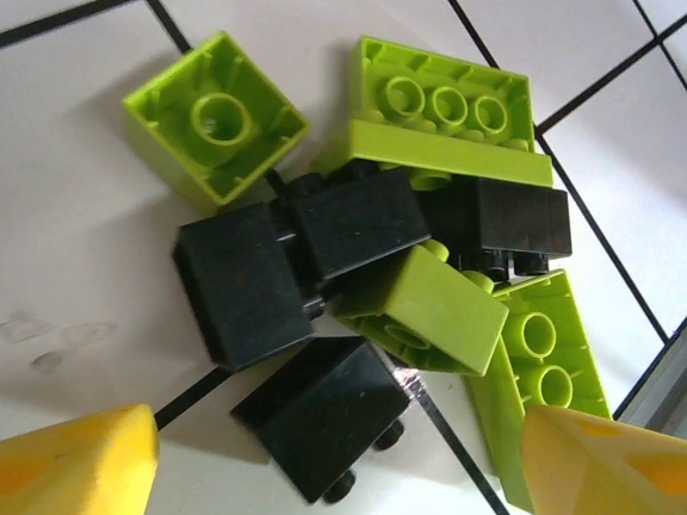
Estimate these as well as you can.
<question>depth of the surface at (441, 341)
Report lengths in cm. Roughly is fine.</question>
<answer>Maybe 11 cm.</answer>
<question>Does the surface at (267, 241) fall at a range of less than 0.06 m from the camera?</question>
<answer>No</answer>
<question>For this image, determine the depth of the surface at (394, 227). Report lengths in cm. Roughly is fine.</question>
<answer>It's about 11 cm away.</answer>
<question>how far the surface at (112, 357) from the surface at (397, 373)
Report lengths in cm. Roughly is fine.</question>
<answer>Straight line: 8 cm.</answer>
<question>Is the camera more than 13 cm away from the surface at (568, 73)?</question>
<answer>Yes</answer>
